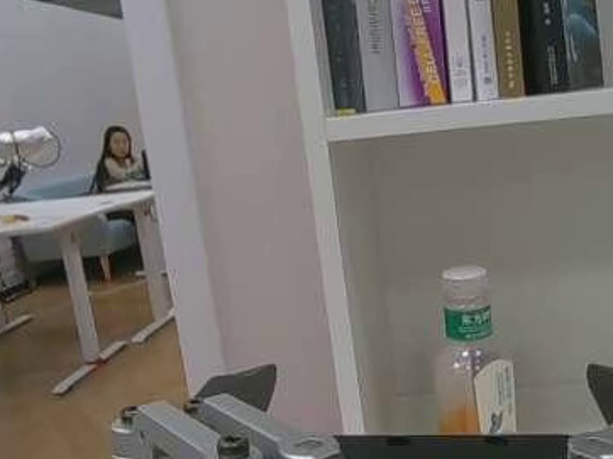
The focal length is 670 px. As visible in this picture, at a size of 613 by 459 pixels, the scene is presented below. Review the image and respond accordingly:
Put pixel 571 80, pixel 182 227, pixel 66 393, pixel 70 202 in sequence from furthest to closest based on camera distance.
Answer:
pixel 70 202 > pixel 66 393 > pixel 182 227 > pixel 571 80

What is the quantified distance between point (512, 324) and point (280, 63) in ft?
1.29

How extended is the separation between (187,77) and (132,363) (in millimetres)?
2687

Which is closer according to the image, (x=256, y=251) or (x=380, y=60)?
(x=380, y=60)

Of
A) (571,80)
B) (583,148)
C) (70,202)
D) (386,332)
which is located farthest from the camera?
(70,202)

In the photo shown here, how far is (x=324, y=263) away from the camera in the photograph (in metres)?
0.53

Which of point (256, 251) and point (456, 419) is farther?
point (256, 251)

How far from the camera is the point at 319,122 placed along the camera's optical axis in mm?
506

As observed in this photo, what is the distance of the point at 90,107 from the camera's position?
18.837 feet

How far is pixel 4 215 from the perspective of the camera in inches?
135.70

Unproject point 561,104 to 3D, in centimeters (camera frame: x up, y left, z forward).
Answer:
(9.2, -18.6, 46.7)

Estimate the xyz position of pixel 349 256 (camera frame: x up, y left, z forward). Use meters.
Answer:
(-0.023, -0.037, 0.561)

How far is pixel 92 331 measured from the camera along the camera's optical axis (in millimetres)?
3229

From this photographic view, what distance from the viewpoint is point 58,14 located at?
538.1 centimetres

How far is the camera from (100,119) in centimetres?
567.0

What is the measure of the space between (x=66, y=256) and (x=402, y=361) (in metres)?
2.57

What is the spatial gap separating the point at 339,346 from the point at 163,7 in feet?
1.45

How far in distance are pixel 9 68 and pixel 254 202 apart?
480.5cm

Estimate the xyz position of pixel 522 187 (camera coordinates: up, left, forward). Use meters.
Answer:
(0.047, -0.238, 0.711)

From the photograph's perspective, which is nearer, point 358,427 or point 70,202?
point 358,427

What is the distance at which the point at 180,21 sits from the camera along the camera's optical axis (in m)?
0.76

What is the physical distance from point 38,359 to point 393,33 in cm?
334.1

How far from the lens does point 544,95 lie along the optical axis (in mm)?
517
